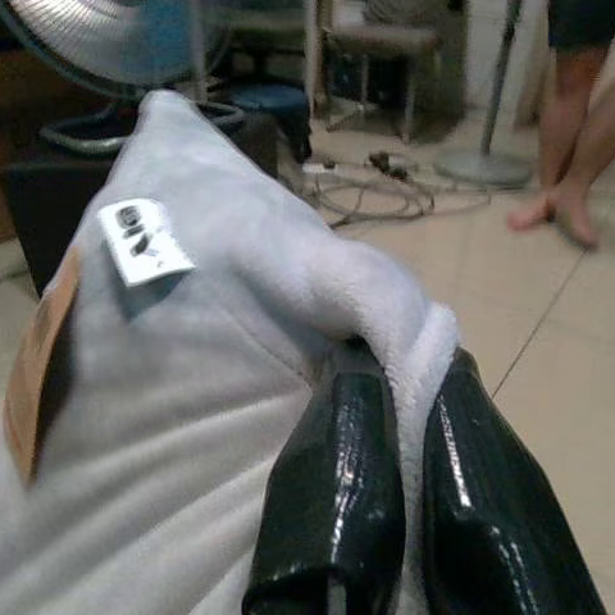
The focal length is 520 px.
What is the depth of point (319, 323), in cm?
9.7
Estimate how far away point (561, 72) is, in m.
1.250
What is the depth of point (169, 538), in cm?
10.2
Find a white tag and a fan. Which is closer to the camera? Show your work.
White tag: at (145, 250), depth ≈ 12.9 cm
Fan: at (122, 48), depth ≈ 90.1 cm
Depths: 12.9 < 90.1
Closer: white tag
